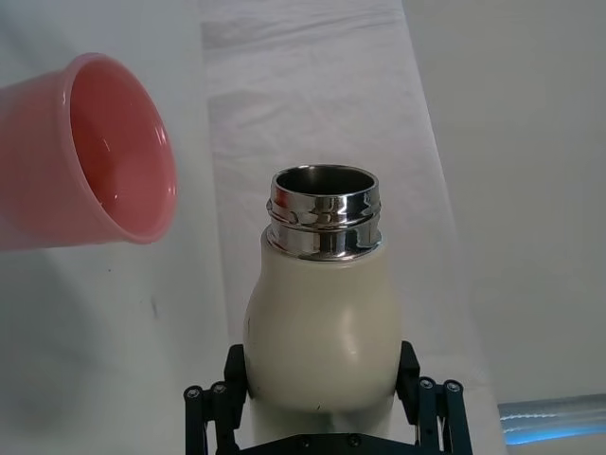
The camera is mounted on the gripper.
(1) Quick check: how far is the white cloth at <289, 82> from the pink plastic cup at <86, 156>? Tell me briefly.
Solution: Looks like 0.462 meters.
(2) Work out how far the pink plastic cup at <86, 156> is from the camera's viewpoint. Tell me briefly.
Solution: That's 0.156 meters.
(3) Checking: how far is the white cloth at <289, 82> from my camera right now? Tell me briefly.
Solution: I'd estimate 0.568 meters.
